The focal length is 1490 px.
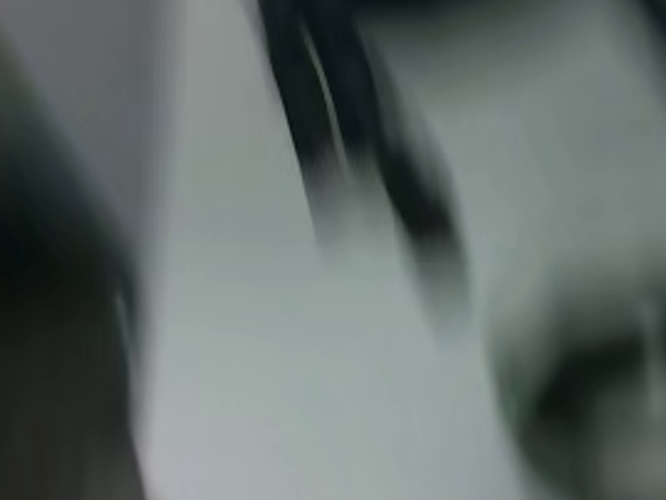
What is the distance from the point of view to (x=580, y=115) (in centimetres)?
57.3

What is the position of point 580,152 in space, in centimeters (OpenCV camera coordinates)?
(9.3, -3.7, 56.0)

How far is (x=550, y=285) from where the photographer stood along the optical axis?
520mm

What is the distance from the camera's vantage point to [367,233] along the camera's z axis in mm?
569

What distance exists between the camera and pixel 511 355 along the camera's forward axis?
50.5 cm

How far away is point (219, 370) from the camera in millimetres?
546

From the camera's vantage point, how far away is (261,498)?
1.641 ft

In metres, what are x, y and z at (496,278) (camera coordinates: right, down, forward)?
(0.058, 0.010, 0.531)

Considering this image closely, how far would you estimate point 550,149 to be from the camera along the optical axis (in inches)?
22.22

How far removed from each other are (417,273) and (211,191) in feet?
0.358

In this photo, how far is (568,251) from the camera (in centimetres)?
52.9

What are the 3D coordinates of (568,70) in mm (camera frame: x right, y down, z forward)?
(93, -72, 590)

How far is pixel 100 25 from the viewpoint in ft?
2.839
